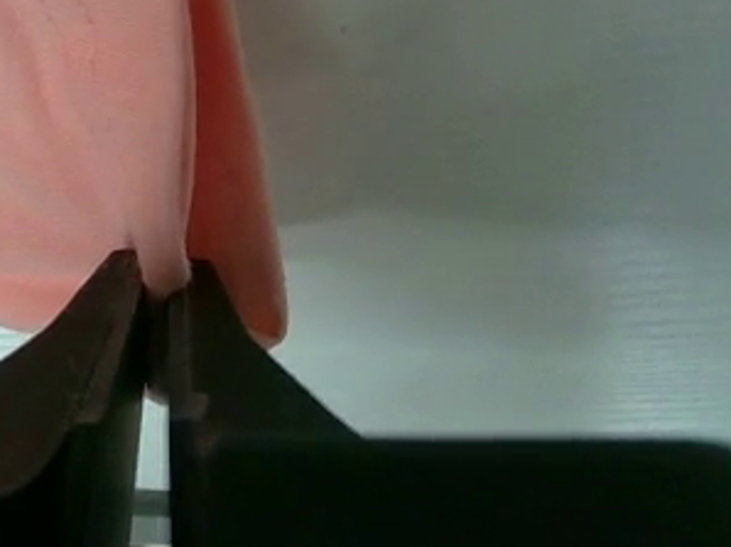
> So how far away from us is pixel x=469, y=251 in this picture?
Roughly 17.5 cm.
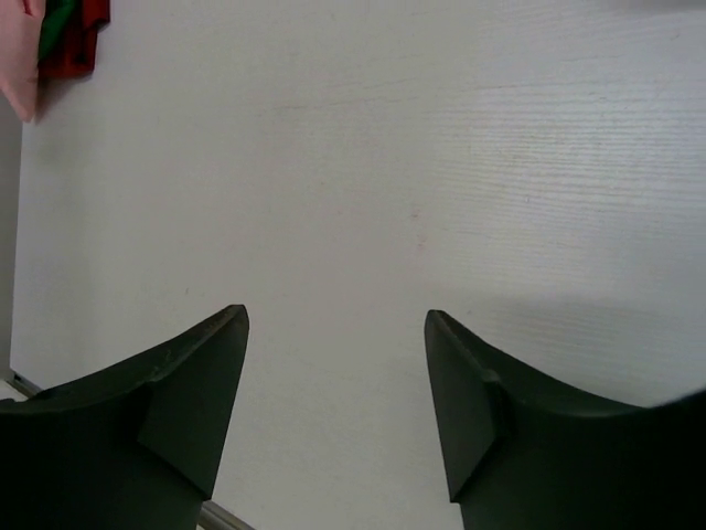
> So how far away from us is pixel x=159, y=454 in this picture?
Roughly 8.4 cm.
